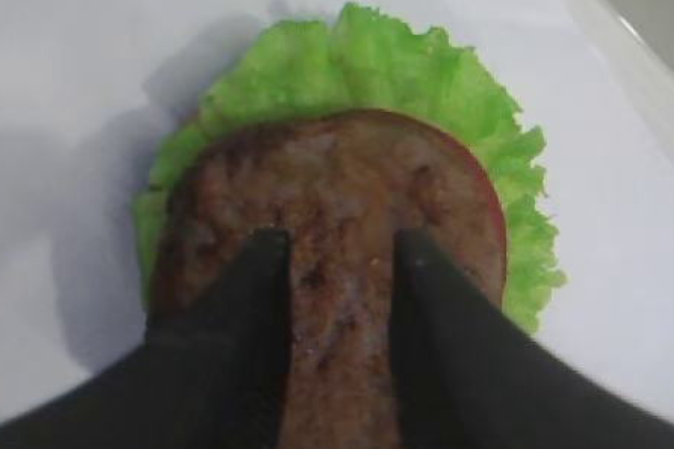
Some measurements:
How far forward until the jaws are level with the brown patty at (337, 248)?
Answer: approximately 37 millimeters
